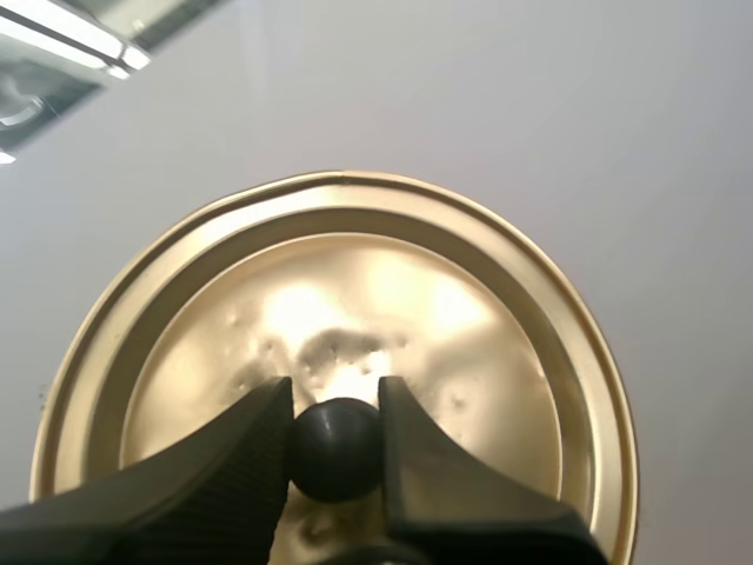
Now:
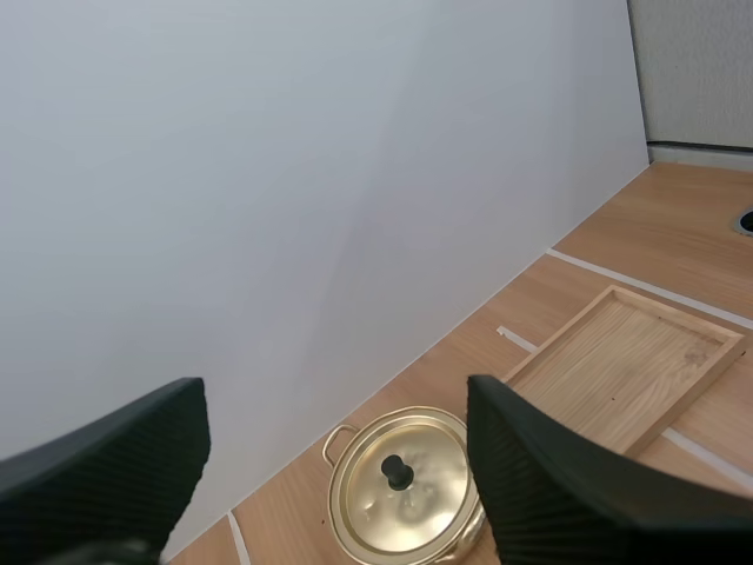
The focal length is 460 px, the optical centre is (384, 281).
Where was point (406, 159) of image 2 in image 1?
out of view
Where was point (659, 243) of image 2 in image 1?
out of view
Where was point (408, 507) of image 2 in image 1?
out of view
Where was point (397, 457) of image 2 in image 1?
out of view
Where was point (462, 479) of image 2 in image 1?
out of view
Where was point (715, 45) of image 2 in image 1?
out of view
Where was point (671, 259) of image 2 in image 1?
out of view
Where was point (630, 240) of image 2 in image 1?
out of view
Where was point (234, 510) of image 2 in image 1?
out of view
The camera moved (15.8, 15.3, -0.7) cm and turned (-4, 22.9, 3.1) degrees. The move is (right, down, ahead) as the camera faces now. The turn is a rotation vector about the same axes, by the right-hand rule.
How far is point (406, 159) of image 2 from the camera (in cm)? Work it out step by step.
Match in image 1: out of view, so can't triangulate
Depth by eye ~ 56.5 cm
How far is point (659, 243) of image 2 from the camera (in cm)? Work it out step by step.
Match in image 1: out of view, so can't triangulate
Depth by eye ~ 64.9 cm
